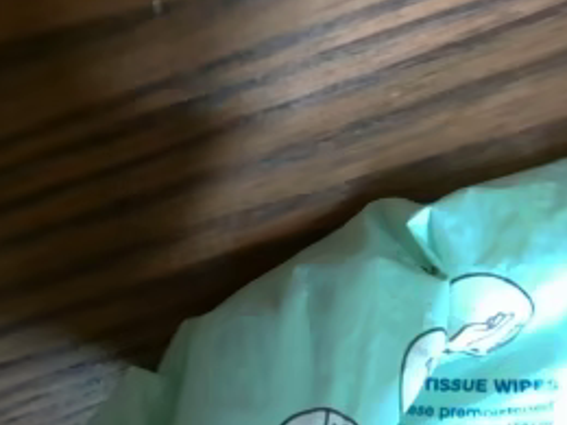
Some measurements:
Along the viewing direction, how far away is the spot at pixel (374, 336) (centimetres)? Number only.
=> 7.8
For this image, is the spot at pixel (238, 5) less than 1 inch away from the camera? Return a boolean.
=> false
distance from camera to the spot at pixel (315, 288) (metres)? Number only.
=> 0.078
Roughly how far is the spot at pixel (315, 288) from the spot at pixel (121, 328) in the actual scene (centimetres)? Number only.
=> 3.6
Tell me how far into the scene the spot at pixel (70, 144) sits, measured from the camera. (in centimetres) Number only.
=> 8.9
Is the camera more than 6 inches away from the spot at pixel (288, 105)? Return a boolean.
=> false
